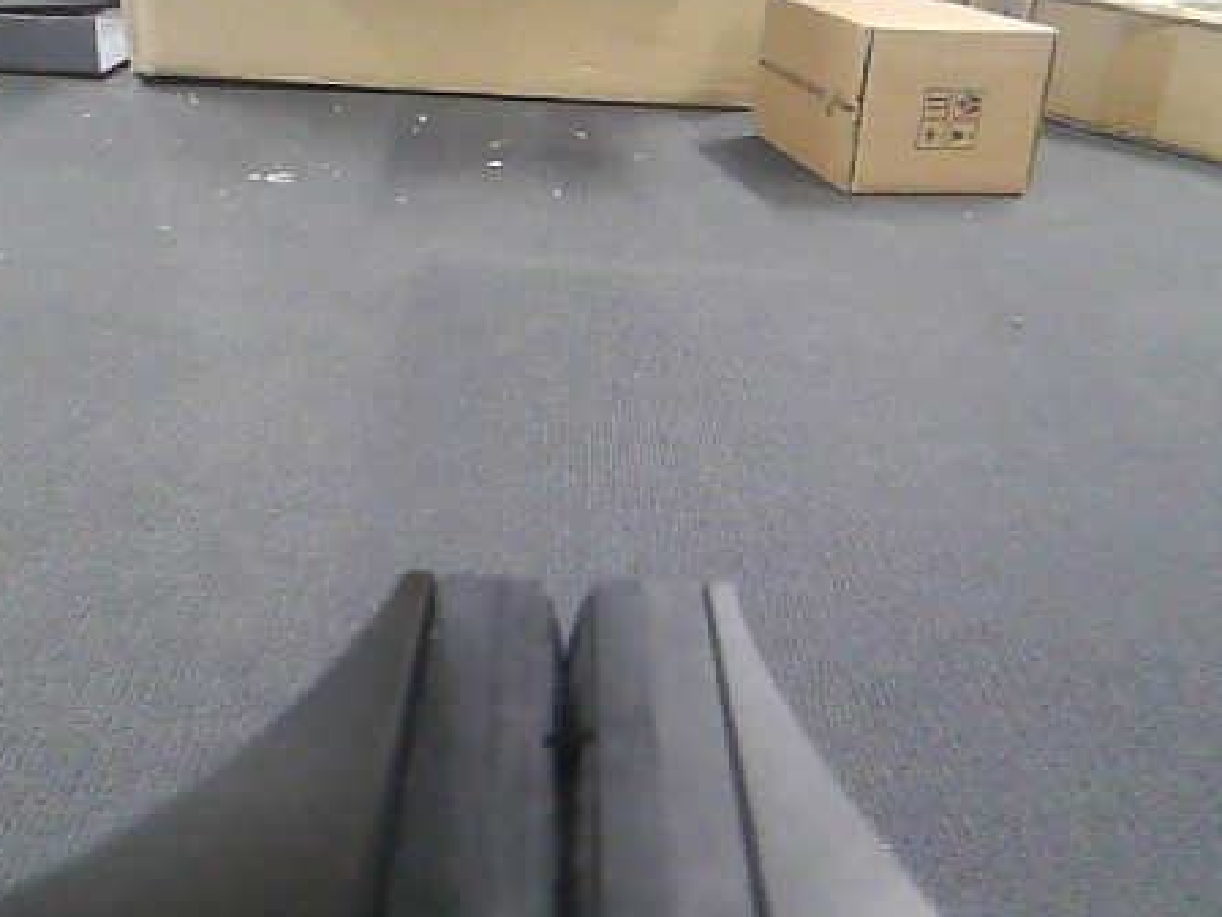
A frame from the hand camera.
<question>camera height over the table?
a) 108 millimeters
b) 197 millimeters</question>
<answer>b) 197 millimeters</answer>
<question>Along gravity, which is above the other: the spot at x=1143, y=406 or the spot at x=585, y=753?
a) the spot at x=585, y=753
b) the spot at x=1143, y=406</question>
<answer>a) the spot at x=585, y=753</answer>
